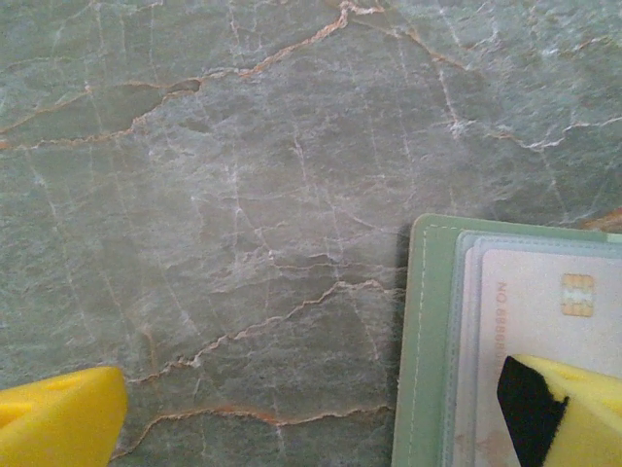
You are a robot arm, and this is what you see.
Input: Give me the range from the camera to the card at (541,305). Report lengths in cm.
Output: Estimated at 10.4cm.
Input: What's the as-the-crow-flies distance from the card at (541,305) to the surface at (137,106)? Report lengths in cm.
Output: Around 13.6cm.
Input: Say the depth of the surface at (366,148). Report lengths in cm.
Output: Somewhere near 12.0cm.
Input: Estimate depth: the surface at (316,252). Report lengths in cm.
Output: Around 11.7cm.
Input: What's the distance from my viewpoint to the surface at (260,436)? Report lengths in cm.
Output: 11.1cm from the camera.
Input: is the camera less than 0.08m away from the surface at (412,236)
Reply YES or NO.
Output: NO
